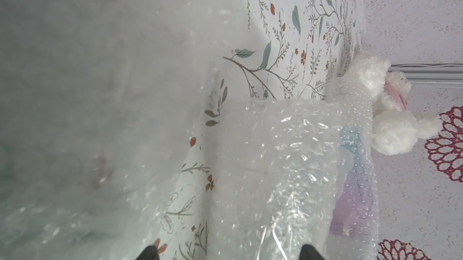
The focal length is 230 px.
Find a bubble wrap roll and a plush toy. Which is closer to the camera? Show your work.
Bubble wrap roll: at (285, 131), depth ≈ 12.5 cm
Plush toy: at (397, 127), depth ≈ 36.1 cm
Depths: 12.5 < 36.1
Closer to the camera: bubble wrap roll
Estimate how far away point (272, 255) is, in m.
0.12
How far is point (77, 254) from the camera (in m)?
0.10
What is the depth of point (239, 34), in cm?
16.3
